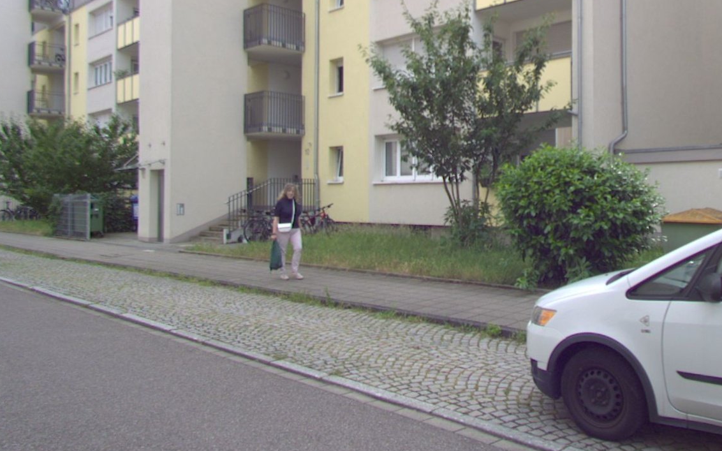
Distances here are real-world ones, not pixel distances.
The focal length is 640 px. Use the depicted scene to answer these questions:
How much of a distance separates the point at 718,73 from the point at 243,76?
15.4 metres

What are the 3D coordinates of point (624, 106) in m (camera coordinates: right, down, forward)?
(6.21, -2.72, 14.25)

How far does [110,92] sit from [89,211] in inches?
544

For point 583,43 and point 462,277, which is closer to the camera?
point 462,277

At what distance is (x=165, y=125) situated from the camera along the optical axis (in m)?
20.5

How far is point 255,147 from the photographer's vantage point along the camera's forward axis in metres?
24.2

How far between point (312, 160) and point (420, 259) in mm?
10873

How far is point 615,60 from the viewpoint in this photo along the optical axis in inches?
555

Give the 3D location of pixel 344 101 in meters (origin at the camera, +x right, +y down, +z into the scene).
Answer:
(-0.48, -3.80, 20.12)

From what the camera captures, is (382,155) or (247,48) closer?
(382,155)

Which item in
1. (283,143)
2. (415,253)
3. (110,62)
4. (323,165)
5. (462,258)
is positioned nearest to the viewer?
(462,258)

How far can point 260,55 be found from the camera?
22.0 m

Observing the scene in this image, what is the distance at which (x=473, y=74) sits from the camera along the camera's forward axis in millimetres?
11215

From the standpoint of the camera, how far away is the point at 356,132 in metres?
19.7

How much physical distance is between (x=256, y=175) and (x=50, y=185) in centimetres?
1034

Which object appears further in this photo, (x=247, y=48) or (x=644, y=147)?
(x=247, y=48)

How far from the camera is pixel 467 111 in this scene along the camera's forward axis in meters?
11.6

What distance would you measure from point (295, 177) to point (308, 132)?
312cm

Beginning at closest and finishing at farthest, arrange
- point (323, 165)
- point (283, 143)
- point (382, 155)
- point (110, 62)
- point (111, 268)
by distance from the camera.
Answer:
point (111, 268), point (382, 155), point (323, 165), point (283, 143), point (110, 62)

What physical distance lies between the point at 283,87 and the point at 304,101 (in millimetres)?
2564

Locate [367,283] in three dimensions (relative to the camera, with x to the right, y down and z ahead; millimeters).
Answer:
(135, 918, 10589)

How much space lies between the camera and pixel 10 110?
3972cm

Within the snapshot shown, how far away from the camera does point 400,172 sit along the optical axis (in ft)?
61.7
